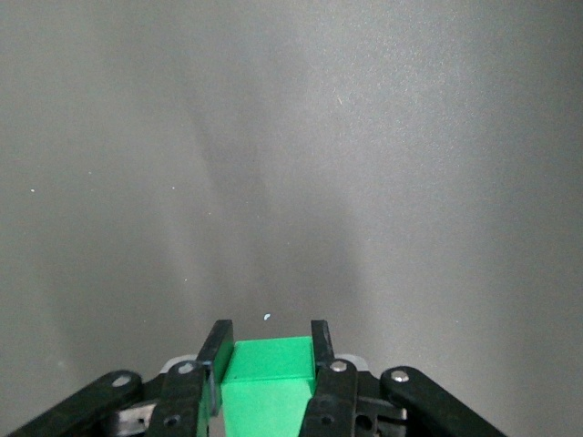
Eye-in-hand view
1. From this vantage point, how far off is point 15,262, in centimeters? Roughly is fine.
31
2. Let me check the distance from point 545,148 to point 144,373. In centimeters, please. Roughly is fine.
36
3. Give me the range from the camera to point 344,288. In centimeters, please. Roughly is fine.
28
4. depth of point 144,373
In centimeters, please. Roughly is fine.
31
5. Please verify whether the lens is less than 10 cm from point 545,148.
No
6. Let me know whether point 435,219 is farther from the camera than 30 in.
No
